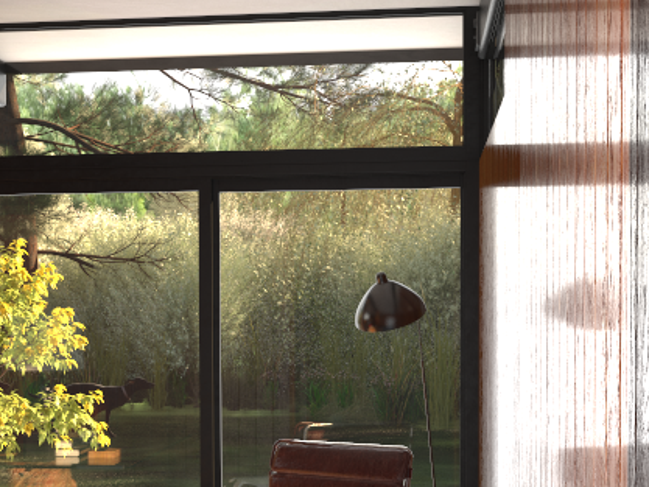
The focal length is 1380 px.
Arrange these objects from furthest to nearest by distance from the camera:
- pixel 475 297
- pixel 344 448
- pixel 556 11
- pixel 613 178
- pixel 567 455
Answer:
pixel 475 297, pixel 344 448, pixel 556 11, pixel 567 455, pixel 613 178

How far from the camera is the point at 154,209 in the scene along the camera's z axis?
5689mm

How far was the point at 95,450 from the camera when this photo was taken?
18.6 feet

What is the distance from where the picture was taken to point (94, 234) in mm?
5701

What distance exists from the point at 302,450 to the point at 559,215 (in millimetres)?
2946

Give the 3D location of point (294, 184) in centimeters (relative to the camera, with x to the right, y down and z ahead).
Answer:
(-12, -24, 570)

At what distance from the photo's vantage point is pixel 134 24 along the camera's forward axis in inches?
225

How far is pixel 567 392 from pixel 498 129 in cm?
208

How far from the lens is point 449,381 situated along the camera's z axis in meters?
5.62

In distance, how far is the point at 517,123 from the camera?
3385mm

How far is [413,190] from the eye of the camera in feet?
18.6

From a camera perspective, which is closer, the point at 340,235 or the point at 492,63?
the point at 492,63

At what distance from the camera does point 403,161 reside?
221 inches

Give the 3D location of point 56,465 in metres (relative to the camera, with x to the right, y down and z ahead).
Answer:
(-1.12, 0.93, 5.66)

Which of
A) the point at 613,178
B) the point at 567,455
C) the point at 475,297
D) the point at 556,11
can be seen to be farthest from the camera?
the point at 475,297

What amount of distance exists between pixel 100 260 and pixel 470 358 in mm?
1569

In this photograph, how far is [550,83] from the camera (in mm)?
2539

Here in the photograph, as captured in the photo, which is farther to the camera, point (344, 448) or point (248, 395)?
point (248, 395)

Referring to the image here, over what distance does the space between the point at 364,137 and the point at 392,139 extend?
112 mm

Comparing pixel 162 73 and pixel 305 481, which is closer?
pixel 305 481

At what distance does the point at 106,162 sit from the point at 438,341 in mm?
1544

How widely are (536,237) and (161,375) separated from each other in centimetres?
309

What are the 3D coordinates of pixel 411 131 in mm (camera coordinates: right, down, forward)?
(345, -444, 5632)
